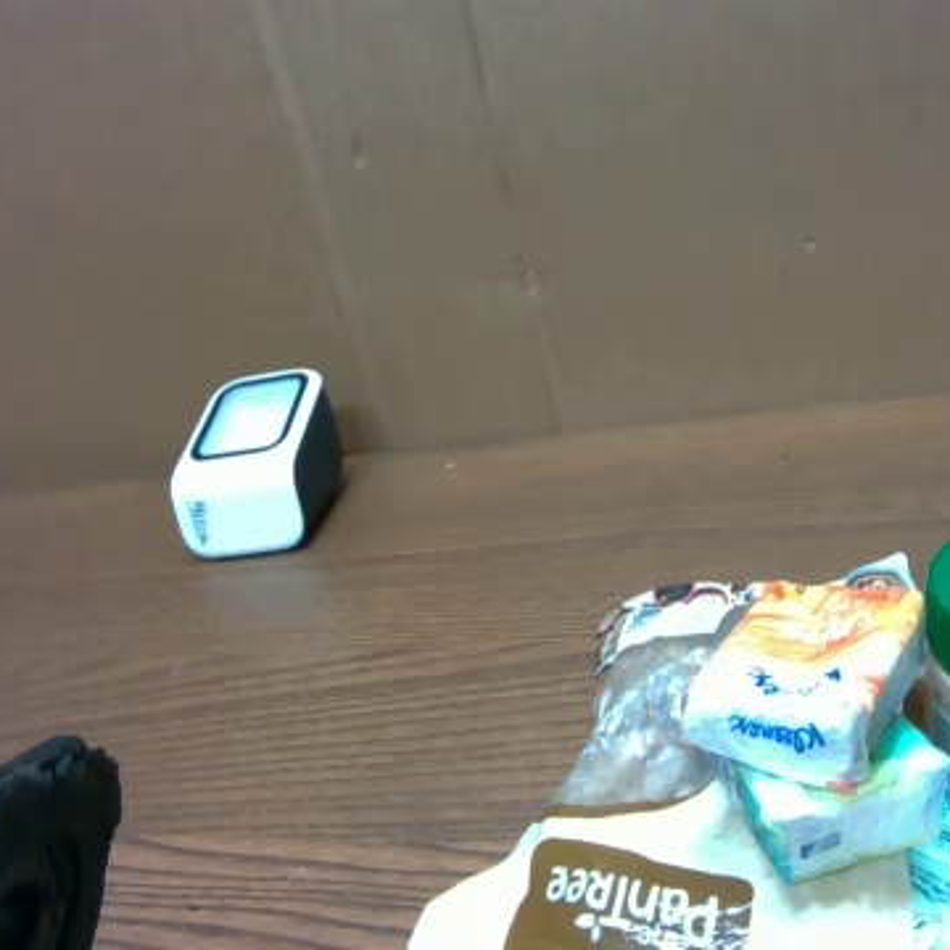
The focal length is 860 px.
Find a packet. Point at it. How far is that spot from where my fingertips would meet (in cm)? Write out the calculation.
Where the fingertips would meet: at (553, 785), depth ≈ 9.5 cm
Packet: at (811, 671), depth ≈ 23.4 cm
Ahead = object depth − fingertip depth = 23.4 − 9.5 = 13.9 cm
Right of the fingertips ≈ 7.1 cm
Down from the fingertips ≈ 2.0 cm
Total distance = √(ahead² + right² + down²) = √(13.9² + 7.1² + 2.0²) = 15.7 cm
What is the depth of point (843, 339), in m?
0.577
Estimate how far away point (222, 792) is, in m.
0.372
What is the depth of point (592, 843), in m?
0.260
